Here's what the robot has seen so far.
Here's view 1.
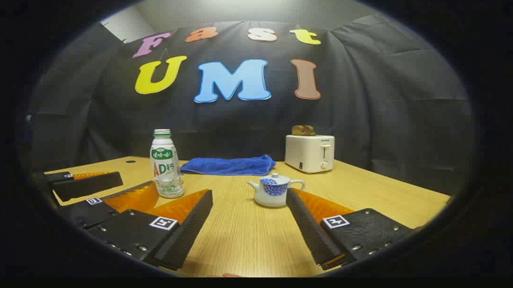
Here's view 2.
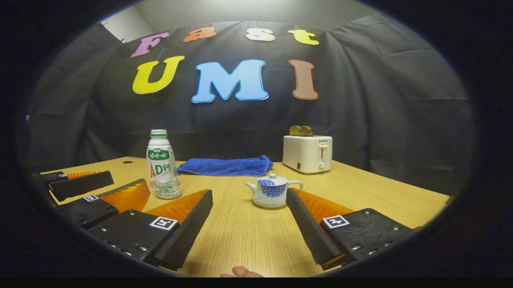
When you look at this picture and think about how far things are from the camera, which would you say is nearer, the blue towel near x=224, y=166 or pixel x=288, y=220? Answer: pixel x=288, y=220
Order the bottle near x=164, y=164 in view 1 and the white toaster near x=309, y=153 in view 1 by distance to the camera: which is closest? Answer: bottle
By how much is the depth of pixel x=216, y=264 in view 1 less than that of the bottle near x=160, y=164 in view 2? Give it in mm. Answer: 140
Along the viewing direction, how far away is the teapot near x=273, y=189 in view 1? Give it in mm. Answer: 274
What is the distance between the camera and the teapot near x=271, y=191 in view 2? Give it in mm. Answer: 271
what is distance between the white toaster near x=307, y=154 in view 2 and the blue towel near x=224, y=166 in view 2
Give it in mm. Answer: 288
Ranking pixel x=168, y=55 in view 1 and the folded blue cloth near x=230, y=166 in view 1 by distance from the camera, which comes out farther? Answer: pixel x=168, y=55 in view 1
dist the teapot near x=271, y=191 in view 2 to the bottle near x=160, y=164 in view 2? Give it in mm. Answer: 223
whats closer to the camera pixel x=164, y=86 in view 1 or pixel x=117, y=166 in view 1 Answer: pixel x=117, y=166 in view 1
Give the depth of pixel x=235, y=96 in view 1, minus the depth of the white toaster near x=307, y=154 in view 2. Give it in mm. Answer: 173
